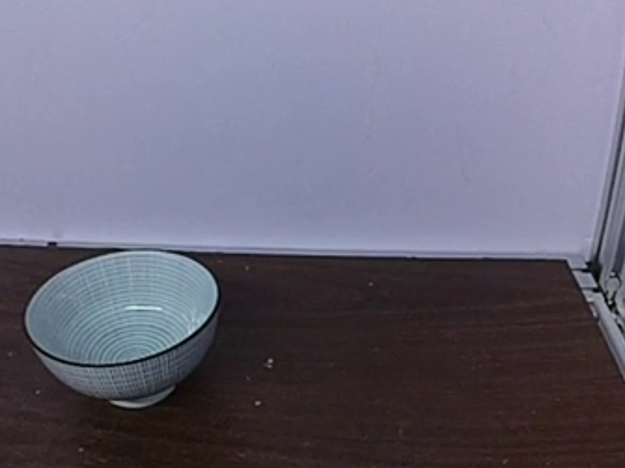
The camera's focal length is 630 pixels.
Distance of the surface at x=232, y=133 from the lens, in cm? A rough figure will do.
49 cm
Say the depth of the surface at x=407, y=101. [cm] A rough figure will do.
46 cm
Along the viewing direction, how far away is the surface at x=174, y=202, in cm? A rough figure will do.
52 cm
